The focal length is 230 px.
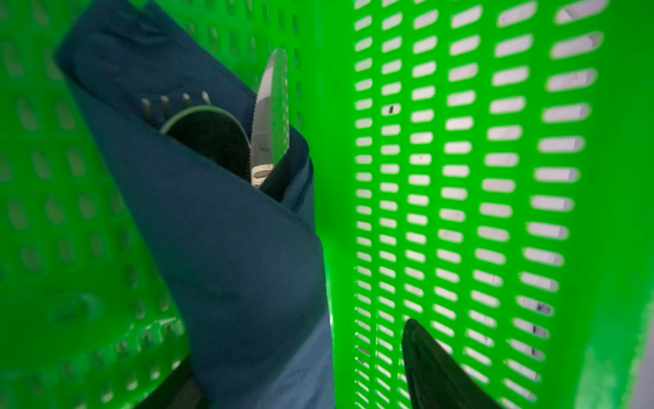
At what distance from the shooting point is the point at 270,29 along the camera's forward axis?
3.93 inches

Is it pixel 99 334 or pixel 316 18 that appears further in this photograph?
pixel 316 18

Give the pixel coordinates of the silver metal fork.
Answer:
[165,102]

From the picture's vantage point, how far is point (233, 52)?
0.302 feet

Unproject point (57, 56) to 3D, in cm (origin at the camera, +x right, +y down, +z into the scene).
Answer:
(-7.1, -3.6, 6.1)

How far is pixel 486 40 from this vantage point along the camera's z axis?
3.16 inches

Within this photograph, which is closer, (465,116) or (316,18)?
(465,116)

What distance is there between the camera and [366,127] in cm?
11.6

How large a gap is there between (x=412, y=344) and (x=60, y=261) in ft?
0.391

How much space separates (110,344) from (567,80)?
170 mm

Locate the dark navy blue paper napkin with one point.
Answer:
[230,247]

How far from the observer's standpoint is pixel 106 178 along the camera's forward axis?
7.6 cm

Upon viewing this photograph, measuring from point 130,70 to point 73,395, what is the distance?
10.3 centimetres

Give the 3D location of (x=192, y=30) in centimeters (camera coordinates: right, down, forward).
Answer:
(-4.6, -5.7, 8.3)

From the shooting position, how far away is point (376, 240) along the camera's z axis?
12.5 cm

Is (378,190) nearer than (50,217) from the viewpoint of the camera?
No

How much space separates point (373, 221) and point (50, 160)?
12.3 cm

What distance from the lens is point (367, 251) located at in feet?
0.429

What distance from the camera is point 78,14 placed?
2.56 inches
